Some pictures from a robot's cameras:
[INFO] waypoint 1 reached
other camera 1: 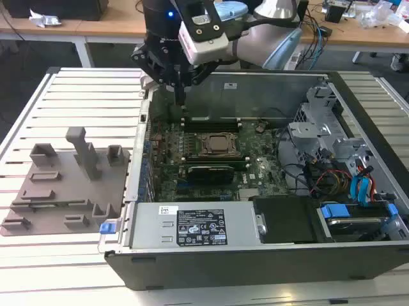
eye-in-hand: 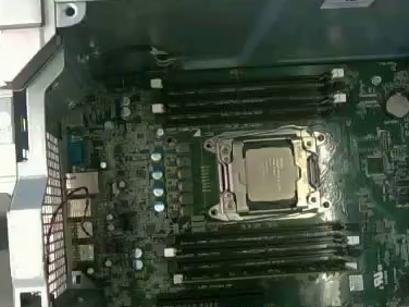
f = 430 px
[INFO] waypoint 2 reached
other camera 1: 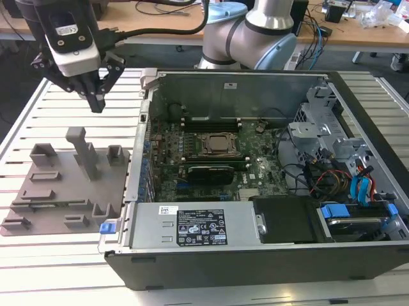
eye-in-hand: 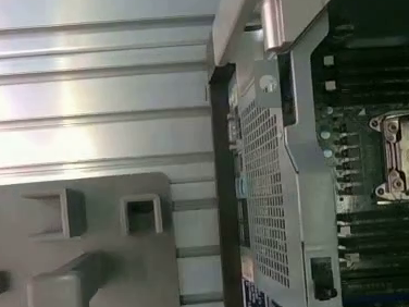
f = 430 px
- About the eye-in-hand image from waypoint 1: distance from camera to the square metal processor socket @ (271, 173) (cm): 35.9
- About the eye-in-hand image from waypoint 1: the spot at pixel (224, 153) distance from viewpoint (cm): 36.1
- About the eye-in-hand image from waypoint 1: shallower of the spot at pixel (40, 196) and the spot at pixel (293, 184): spot at pixel (40, 196)
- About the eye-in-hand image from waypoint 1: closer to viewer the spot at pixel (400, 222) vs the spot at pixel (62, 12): spot at pixel (62, 12)
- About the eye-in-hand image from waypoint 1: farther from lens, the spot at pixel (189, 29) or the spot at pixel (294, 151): spot at pixel (294, 151)
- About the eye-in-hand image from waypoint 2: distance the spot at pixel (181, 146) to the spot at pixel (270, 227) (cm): 13.5
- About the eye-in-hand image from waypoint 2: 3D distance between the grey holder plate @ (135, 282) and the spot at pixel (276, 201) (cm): 16.2
